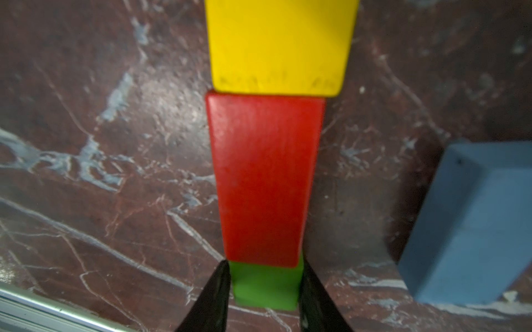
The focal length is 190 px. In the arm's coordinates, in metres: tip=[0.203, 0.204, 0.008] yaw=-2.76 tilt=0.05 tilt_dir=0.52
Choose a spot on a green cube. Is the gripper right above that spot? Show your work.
Green cube: pixel (266, 287)
Going straight down, the gripper lands at: (262, 269)
Gap right in the image ≈ 0.001 m
Gap up in the image ≈ 0.004 m
Image right, in the arm's axes = (cos(yaw), sin(yaw)) = (cos(-2.76), sin(-2.76)) = (-0.928, -0.372)
Image up, in the arm's axes = (-sin(yaw), cos(yaw)) = (0.372, -0.928)
Move = gap right × image right + gap up × image up = 0.001 × (-0.928, -0.372) + 0.004 × (0.372, -0.928) = (0.001, -0.004) m
Target = tip + move = (0.203, 0.204) + (0.001, -0.004) = (0.204, 0.200) m
Length of the move = √(0.001² + (-0.004)²) = 0.004 m
Lined up (within 0.02 m)? 0.004 < 0.02, so yes
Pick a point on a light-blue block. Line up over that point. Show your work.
Light-blue block: pixel (472, 224)
Going straight down, the gripper lands at: (262, 269)
Gap right in the image ≈ 0.064 m
Gap up in the image ≈ 0.047 m
Image right, in the arm's axes = (cos(yaw), sin(yaw)) = (cos(-2.76), sin(-2.76)) = (-0.928, -0.372)
Image up, in the arm's axes = (-sin(yaw), cos(yaw)) = (0.372, -0.928)
Move = gap right × image right + gap up × image up = 0.064 × (-0.928, -0.372) + 0.047 × (0.372, -0.928) = (-0.042, -0.067) m
Target = tip + move = (0.203, 0.204) + (-0.042, -0.067) = (0.161, 0.137) m
Length of the move = √((-0.042)² + (-0.067)²) = 0.079 m
Lined up to begin with (within 0.02 m)? 0.079 ≥ 0.02, so no
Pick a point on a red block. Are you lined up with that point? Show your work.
Red block: pixel (263, 178)
Going straight down, the gripper lands at: (262, 269)
Gap right in the image ≈ 0.000 m
Gap up in the image ≈ 0.060 m
Image right, in the arm's axes = (cos(yaw), sin(yaw)) = (cos(-2.76), sin(-2.76)) = (-0.928, -0.372)
Image up, in the arm's axes = (-sin(yaw), cos(yaw)) = (0.372, -0.928)
Move = gap right × image right + gap up × image up = 0.000 × (-0.928, -0.372) + 0.060 × (0.372, -0.928) = (0.022, -0.056) m
Target = tip + move = (0.203, 0.204) + (0.022, -0.056) = (0.225, 0.148) m
Length of the move = √(0.022² + (-0.056)²) = 0.060 m
Lined up (within 0.02 m)? 0.060 ≥ 0.02, so no
